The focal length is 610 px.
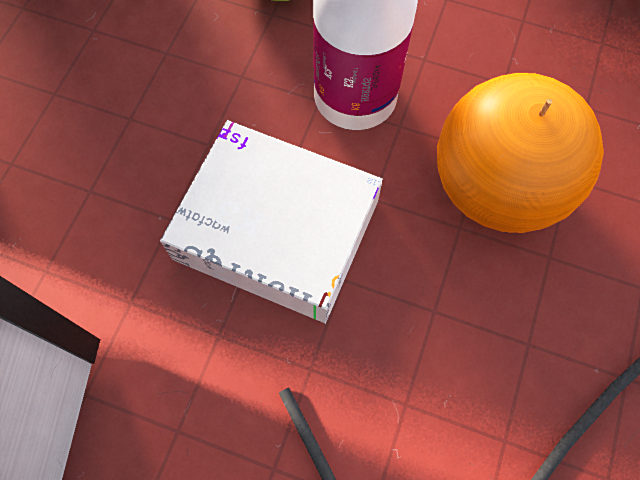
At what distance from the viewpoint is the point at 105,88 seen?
1.199 feet

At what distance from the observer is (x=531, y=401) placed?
0.30m

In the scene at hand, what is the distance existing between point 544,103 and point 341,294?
0.441 feet

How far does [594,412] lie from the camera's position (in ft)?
0.96

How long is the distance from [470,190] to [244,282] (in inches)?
4.66

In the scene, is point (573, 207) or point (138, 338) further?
point (138, 338)

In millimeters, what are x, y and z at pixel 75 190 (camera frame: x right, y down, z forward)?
(-136, -27, 341)

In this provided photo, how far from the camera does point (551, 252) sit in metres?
0.33

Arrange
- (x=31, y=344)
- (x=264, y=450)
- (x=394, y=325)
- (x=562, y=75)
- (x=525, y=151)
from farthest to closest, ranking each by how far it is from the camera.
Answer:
(x=562, y=75), (x=394, y=325), (x=264, y=450), (x=525, y=151), (x=31, y=344)

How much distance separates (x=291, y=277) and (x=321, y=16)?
0.403ft

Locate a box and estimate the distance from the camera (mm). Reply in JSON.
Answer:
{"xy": [273, 220], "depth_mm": 303}

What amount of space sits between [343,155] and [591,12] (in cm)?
18.8

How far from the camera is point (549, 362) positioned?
1.011 ft

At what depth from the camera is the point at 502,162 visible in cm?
27.5

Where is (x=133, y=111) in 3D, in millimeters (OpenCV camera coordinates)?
(-109, -75, 360)

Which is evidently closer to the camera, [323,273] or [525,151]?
[525,151]

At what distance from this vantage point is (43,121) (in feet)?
1.17

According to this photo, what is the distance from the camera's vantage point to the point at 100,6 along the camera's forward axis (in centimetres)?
38.8
